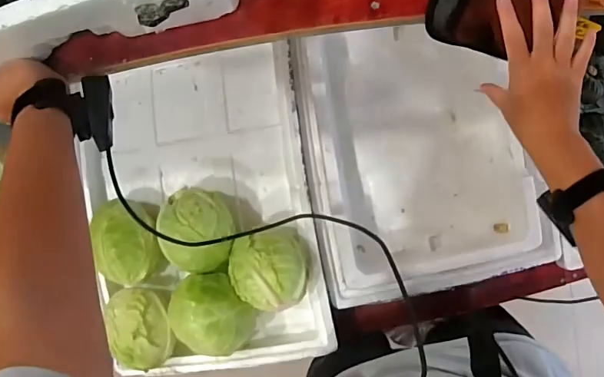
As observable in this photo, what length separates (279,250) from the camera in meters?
0.733

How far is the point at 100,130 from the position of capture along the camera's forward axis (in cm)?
41.8

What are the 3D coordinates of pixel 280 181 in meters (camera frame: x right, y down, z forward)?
(-0.039, -0.011, 0.861)

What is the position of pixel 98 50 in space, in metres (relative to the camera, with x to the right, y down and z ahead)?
(-0.216, -0.132, 0.438)

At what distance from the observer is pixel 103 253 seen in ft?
2.425

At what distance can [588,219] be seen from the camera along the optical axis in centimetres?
37.2

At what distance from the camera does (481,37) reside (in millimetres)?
422

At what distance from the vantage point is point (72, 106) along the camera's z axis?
0.405 metres

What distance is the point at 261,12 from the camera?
431 millimetres

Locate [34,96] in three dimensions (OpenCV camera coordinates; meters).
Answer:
(-0.257, -0.078, 0.386)

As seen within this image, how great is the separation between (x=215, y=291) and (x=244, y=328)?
0.261 ft

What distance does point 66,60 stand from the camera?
0.441 meters

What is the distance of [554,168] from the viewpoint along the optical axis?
40.6 centimetres
